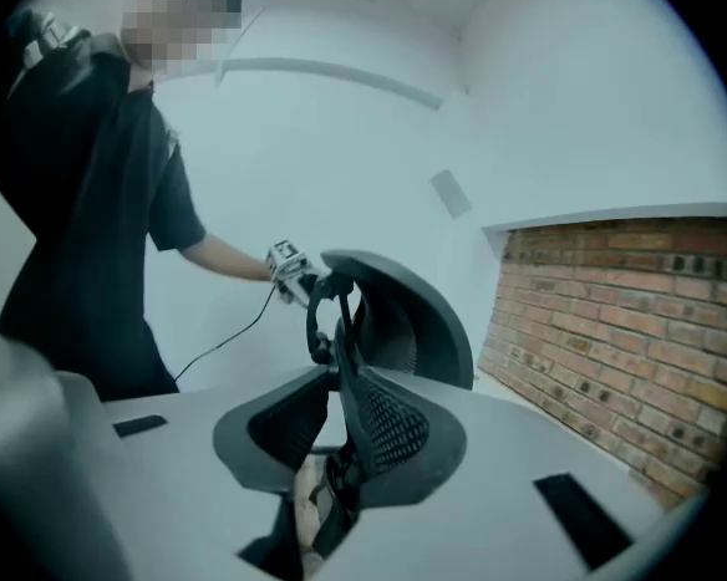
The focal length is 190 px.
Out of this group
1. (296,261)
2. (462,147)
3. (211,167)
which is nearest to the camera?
(296,261)

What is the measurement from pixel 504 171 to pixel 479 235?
31.9cm

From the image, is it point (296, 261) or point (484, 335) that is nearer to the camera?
point (296, 261)

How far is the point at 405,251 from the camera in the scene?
0.879 m

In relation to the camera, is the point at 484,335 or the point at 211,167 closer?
the point at 211,167

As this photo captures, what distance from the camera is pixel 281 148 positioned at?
0.678 meters

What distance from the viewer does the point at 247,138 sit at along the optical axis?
2.051 feet

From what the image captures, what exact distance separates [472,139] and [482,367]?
119.4 centimetres

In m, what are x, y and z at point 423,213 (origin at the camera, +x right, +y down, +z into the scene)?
(0.306, -0.382, 0.882)

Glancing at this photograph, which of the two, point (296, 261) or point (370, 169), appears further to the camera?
point (370, 169)

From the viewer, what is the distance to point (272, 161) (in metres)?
0.678

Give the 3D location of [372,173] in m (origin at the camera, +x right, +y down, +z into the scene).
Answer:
(0.051, -0.551, 0.798)

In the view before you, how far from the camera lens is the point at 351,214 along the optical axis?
800 mm

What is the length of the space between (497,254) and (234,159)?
4.346 feet

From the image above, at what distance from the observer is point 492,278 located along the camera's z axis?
848 mm

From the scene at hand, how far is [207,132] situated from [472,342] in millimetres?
1694

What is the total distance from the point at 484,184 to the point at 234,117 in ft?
4.167

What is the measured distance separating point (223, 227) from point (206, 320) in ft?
1.440

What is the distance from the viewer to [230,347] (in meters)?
0.739

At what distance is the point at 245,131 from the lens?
2.018 ft

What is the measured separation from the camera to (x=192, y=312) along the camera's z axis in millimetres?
682

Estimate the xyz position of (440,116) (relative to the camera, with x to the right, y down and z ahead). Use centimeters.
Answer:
(47.7, -101.7, 82.7)

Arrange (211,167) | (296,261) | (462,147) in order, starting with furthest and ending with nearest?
(462,147)
(211,167)
(296,261)
